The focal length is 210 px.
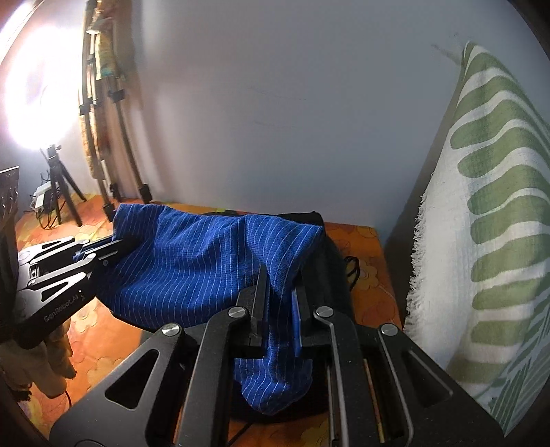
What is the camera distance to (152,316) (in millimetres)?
122

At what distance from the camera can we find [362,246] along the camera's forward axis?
1.232 ft

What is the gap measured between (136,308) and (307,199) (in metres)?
0.330

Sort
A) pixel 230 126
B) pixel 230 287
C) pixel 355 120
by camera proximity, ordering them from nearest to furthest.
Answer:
1. pixel 230 287
2. pixel 355 120
3. pixel 230 126

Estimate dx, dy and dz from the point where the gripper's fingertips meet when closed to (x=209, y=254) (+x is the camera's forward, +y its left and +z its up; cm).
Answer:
(1.0, 4.7, 1.1)

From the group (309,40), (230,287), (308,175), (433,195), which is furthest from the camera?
(308,175)

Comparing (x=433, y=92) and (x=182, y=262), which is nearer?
(x=182, y=262)

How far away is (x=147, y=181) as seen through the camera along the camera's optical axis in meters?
0.397

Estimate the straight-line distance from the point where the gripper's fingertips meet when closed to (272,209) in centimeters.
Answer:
29.1

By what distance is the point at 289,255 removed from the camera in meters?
0.108

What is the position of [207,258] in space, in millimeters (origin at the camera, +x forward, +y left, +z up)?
(139, 48, -28)

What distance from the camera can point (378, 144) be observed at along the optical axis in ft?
0.998

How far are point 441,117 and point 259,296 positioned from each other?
0.388 m

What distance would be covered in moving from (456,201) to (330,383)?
273 millimetres

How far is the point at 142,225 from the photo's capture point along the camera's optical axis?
0.530 ft

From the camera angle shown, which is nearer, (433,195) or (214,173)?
(433,195)

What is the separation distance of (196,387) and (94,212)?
1.809ft

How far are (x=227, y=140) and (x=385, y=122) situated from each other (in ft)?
0.852

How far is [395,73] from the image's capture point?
0.223 m

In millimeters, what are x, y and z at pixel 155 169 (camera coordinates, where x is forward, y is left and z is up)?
(378, 249, 99)

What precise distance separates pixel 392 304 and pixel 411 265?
0.242ft

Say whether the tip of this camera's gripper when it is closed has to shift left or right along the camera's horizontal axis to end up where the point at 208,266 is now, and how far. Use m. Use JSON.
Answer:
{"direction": "left", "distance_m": 0.048}

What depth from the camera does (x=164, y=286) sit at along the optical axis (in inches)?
5.43

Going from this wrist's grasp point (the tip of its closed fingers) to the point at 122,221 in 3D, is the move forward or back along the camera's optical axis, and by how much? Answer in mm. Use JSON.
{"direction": "forward", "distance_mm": 23}

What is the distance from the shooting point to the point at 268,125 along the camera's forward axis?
0.308 meters

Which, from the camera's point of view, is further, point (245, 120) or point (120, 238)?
point (245, 120)

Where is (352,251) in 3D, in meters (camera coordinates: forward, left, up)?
(0.364, -0.137, -0.061)
